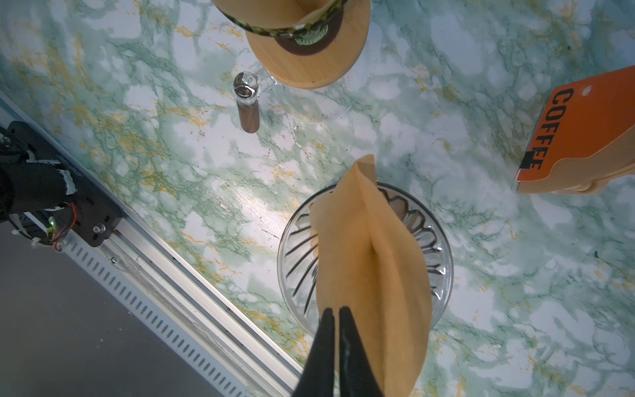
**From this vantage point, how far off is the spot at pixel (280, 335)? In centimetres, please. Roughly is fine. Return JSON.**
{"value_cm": 34}

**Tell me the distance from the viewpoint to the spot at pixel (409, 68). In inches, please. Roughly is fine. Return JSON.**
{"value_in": 11}

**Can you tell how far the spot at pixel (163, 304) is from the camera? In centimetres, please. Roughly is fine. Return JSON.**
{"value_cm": 35}

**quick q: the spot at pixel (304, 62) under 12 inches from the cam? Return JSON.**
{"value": true}

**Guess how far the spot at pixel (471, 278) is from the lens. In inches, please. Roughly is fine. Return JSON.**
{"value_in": 12}

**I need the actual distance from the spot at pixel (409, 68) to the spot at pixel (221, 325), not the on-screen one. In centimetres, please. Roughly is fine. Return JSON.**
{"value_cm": 44}

